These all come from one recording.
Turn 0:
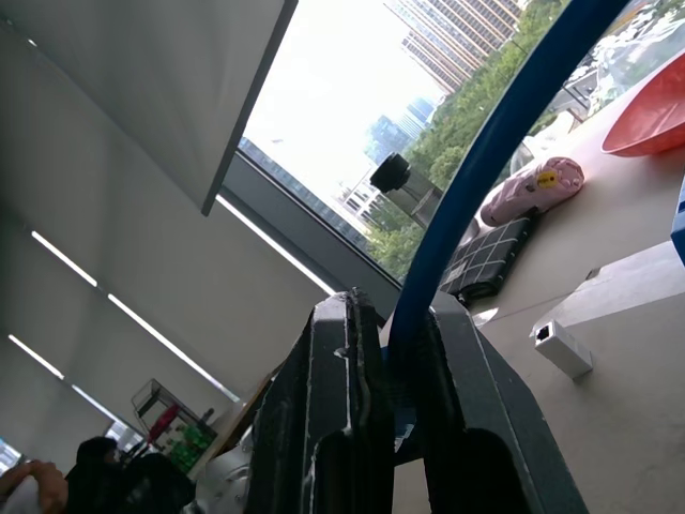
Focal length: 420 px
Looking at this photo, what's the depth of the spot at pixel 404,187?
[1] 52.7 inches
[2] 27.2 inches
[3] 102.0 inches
2
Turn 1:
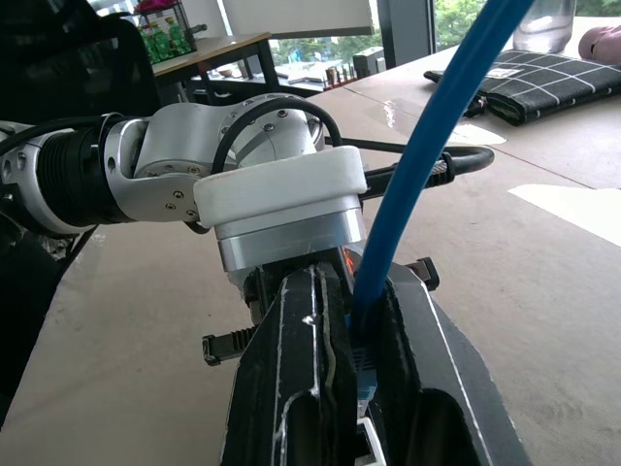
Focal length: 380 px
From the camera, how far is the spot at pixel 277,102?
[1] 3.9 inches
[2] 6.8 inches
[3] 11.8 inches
2
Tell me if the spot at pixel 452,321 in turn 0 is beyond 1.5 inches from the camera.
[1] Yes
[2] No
1
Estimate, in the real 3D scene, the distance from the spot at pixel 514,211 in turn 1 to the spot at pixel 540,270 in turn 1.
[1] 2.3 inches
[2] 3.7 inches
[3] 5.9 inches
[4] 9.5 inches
1
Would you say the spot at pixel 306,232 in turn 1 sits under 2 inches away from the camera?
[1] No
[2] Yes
1
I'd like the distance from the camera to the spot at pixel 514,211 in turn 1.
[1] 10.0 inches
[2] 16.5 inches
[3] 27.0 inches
1
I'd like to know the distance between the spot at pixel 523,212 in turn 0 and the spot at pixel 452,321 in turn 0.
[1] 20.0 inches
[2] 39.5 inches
1
